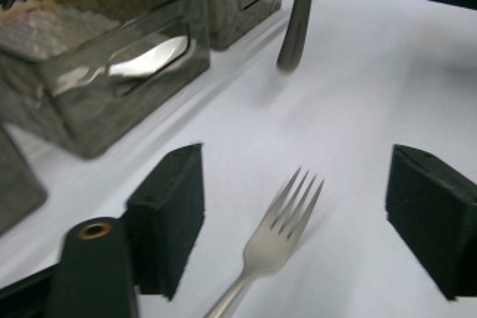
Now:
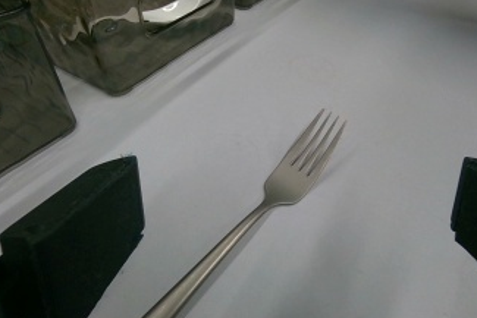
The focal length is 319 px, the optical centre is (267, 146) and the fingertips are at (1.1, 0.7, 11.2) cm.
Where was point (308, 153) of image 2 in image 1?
[287, 215]
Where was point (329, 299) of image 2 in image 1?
out of view
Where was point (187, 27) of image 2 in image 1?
[161, 80]
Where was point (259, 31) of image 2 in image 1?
[236, 74]
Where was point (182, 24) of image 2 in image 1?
[155, 79]
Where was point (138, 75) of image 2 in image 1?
[112, 135]
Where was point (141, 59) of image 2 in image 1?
[114, 119]
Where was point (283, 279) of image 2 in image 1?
out of view
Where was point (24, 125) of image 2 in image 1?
out of view
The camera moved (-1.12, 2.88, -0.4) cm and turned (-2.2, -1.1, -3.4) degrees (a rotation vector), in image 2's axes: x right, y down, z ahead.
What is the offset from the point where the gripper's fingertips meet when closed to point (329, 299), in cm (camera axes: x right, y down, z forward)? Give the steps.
In image 1: out of view, so can't triangulate
Depth by eye ~ 14.2 cm
Right of the camera = (x - centre x) * depth / focal length = (329 - 267) * 14.2 / 319 = 2.8 cm
Down from the camera = (y - centre y) * depth / focal length = (299 - 146) * 14.2 / 319 = 6.8 cm
Offset = (right, down, depth) - fingertips = (2.8, 6.8, 14.2) - (1.1, 0.7, 11.2) = (1.7, 6.1, 3.0) cm
If I closed now, would that point be between the fingertips? no
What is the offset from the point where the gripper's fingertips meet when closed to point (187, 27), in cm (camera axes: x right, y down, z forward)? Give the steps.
In image 1: (161, 80)
Lens distortion: small
With the camera's turn undone = (161, 80) rotated by (2.2, 1.1, 3.4) degrees = (171, 62)
Shift in y = 62 - 27 = 35 px
Pixels from centre = 62 - 146 = -84 px
Depth = (focal length * move down - pixels from centre * move ahead) / shift = (319 * 2.88 - (-84) * (-0.4)) / 35 = (918.72 - 33.6) / 35 = 885.12 / 35 = 25.3 cm
Right of the camera = (x - centre x) * depth / focal length = (187 - 267) * 25.3 / 319 = -6.3 cm
Down from the camera = (y - centre y) * depth / focal length = (27 - 146) * 25.3 / 319 = -9.4 cm
Offset = (right, down, depth) - fingertips = (-6.3, -9.4, 25.3) - (1.1, 0.7, 11.2) = (-7.4, -10.1, 14.1) cm
If I closed now, would that point be between the fingertips? no
